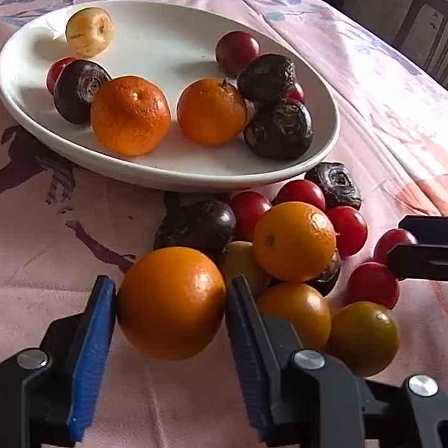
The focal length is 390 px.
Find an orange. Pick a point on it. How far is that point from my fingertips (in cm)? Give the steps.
Where the fingertips would meet: pixel (168, 293), depth ~ 13.1 cm
Orange: pixel (172, 304), depth ~ 11.5 cm
Forward = object depth - fingertip depth = 11.5 - 13.1 = -1.6 cm
Right of the fingertips ~ 0.1 cm
Down from the fingertips ~ -0.1 cm
Total distance = sqrt(forward**2 + right**2 + down**2) = sqrt((-1.6)**2 + 0.1**2 + (-0.1)**2) = 1.6 cm
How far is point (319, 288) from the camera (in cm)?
18.0
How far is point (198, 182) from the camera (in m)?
0.188
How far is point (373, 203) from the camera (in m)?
0.252
